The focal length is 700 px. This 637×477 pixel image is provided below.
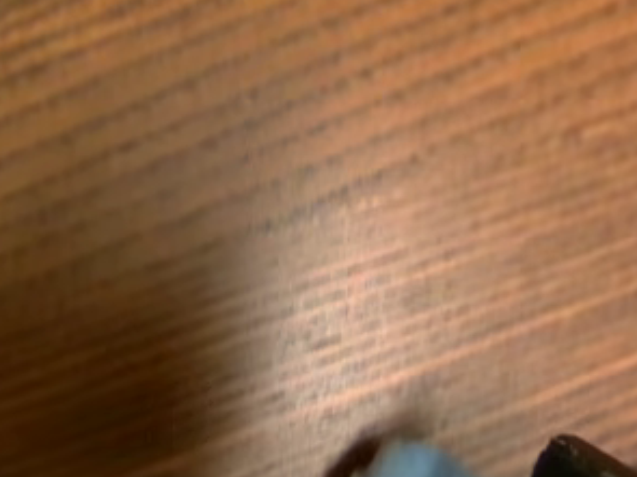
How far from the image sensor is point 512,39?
6.09 inches

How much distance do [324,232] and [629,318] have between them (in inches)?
2.53

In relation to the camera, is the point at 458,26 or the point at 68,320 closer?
the point at 68,320

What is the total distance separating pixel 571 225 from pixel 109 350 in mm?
97

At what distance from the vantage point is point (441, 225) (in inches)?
5.77

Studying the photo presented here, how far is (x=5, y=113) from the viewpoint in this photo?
136mm

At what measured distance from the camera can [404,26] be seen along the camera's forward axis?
15.2 cm

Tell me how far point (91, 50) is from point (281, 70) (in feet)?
0.13

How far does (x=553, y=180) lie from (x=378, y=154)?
3.7 centimetres

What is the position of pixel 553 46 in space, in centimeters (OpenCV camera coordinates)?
(5.0, -4.2, 15.6)

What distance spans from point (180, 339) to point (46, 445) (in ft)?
0.10

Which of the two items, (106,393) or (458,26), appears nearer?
(106,393)

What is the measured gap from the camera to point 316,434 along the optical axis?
0.14 m

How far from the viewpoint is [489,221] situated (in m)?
0.15

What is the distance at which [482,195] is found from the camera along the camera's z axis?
149 millimetres

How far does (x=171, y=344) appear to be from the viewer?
13.5cm

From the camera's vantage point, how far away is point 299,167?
0.14 m

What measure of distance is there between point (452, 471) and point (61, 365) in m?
0.08

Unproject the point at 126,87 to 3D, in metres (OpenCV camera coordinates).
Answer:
(-0.040, -0.031, 0.141)

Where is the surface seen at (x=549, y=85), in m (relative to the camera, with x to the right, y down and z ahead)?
(0.049, -0.033, 0.154)
